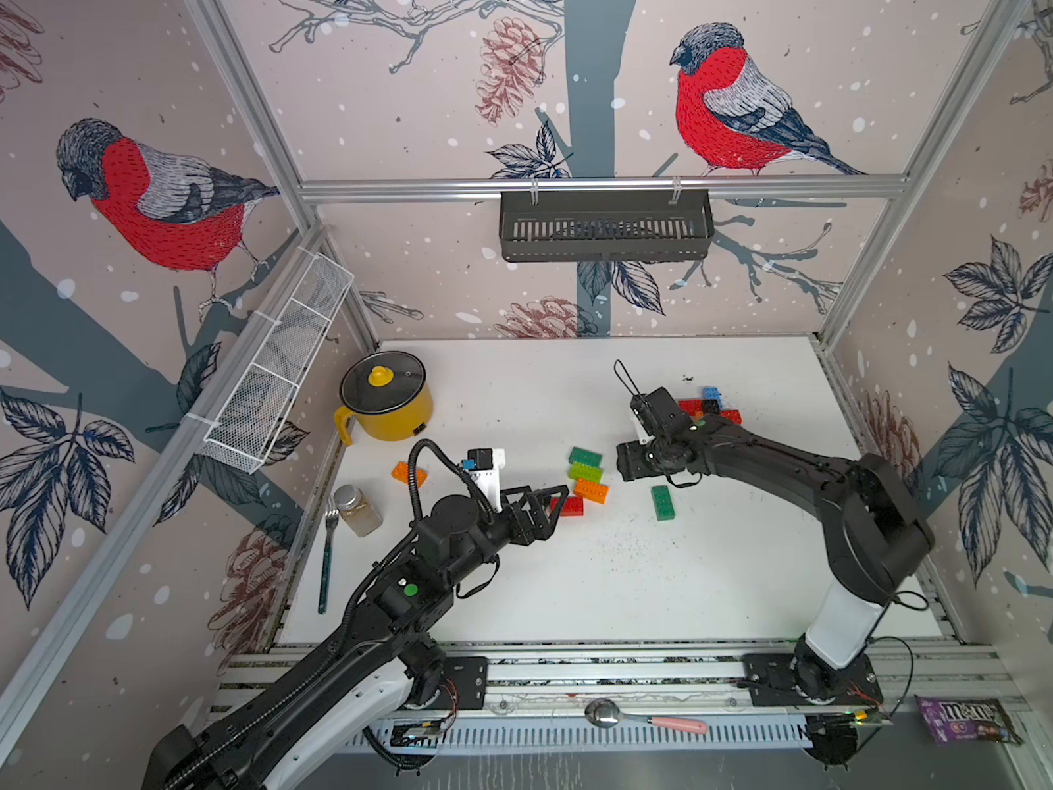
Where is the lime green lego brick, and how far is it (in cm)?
(586, 473), 96.8 cm
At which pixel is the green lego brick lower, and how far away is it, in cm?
(662, 501), 93.3 cm
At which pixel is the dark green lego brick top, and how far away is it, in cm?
(576, 454), 100.2 cm
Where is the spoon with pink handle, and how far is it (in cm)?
(599, 712), 73.6 cm
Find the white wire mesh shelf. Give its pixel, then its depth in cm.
(248, 413), 81.4 cm
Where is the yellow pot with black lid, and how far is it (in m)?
(385, 394), 0.996 m
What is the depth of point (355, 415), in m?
0.947
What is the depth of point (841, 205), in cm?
99.7
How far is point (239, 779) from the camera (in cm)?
41.6
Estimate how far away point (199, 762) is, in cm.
41.1
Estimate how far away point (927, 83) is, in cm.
82.5
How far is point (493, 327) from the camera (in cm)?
124.9
